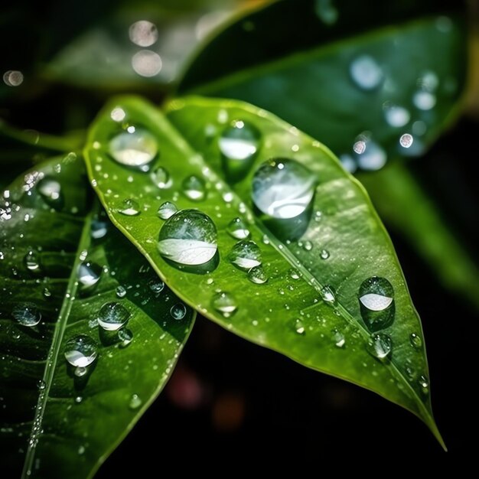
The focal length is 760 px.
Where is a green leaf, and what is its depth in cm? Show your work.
Position in the image: (278, 244)
Edges: (106, 106), (440, 437)
Size in pixels = √((440 − 106)² + (437 − 106)²) = 470 px
True size ≈ 4.4 cm
Depth = focal length × true size ÷ size in pixels = 760 × 4.4 ÷ 470 = 7.1 cm
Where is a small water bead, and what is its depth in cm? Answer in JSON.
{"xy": [283, 188], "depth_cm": 7.7}
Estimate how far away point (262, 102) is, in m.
0.097
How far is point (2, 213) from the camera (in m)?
0.077
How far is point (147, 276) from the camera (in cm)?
7.2
